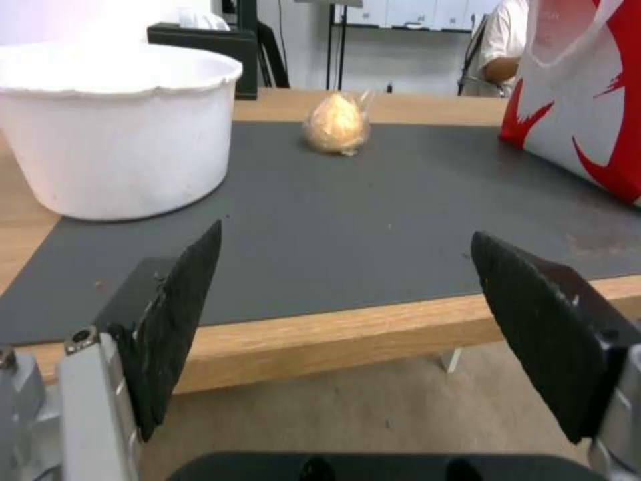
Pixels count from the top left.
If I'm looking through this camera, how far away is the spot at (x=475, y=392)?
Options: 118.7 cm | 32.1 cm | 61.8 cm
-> 118.7 cm
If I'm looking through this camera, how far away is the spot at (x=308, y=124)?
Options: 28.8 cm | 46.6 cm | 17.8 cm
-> 46.6 cm
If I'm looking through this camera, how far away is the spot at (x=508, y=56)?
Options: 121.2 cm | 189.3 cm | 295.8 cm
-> 189.3 cm
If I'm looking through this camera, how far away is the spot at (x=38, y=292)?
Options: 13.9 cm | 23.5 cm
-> 23.5 cm
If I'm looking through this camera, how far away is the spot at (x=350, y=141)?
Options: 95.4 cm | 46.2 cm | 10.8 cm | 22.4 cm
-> 46.2 cm
